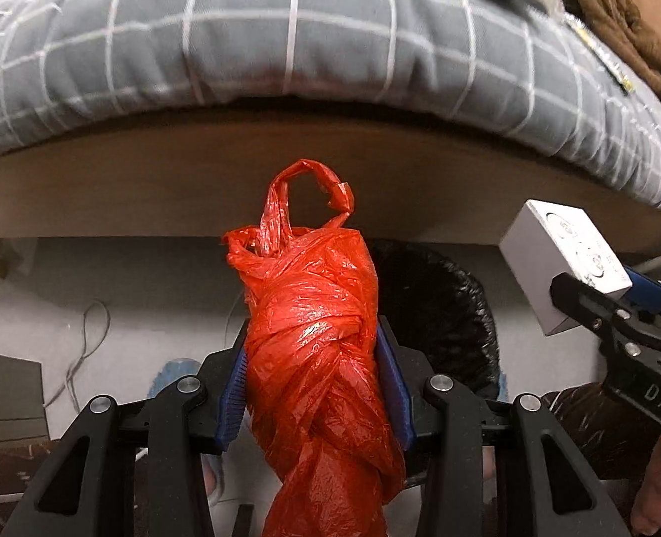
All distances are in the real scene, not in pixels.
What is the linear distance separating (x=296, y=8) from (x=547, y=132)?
6.62 inches

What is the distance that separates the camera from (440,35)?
11.5cm

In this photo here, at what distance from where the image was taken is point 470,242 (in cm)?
36.5

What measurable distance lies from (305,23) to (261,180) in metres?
0.138

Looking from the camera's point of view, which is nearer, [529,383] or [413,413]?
[413,413]

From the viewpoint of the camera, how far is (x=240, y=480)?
17.02 inches

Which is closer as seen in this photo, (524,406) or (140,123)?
(524,406)

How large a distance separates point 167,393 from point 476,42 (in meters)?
0.201

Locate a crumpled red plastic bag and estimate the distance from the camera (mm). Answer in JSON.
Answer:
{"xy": [316, 355], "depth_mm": 87}

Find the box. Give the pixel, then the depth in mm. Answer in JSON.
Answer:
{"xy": [560, 262], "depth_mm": 127}

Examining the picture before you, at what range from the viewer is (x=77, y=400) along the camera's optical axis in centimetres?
41.2

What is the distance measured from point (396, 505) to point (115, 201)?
667 millimetres

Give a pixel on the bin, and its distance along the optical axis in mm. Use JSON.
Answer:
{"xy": [440, 305], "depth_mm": 376}

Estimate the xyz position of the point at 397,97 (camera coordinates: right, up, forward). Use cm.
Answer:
(3.7, 8.9, 14.1)

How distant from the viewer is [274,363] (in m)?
0.086

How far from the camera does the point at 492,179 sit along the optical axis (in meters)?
0.234

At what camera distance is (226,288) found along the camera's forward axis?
1.785 ft

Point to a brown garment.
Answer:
(614, 22)

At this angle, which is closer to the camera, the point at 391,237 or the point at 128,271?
the point at 391,237

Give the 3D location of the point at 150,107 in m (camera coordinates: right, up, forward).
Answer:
(-0.095, 0.085, 0.127)

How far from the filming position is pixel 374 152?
0.204 metres
